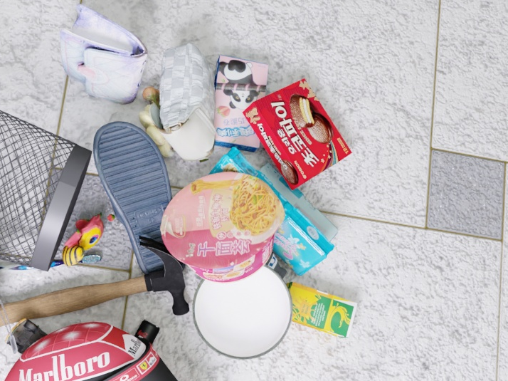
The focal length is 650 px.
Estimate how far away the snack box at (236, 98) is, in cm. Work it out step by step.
Endpoints: (239, 58), (230, 147)
True size ≈ 15.3 cm
Size in pixels = √((239 - 230)² + (147 - 58)²) = 89 px
Distance from the camera = focal length · true size / size in pixels = 650 · 15.3 / 89 = 111.7 cm
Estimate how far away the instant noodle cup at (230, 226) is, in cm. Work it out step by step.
Endpoints: (160, 225), (280, 225)
True size ≈ 18.2 cm
Size in pixels = 280 - 160 = 120 px
Distance from the camera = focal length · true size / size in pixels = 650 · 18.2 / 120 = 98.6 cm
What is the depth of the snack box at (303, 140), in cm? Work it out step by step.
Endpoints: (272, 93), (321, 172)
True size ≈ 15.6 cm
Size in pixels = √((321 - 272)² + (172 - 93)²) = 93 px
Distance from the camera = focal length · true size / size in pixels = 650 · 15.6 / 93 = 109.0 cm
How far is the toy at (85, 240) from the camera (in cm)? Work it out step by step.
Endpoints: (97, 214), (69, 265)
True size ≈ 9.0 cm
Size in pixels = √((97 - 69)² + (265 - 214)²) = 58 px
Distance from the camera = focal length · true size / size in pixels = 650 · 9.0 / 58 = 100.9 cm
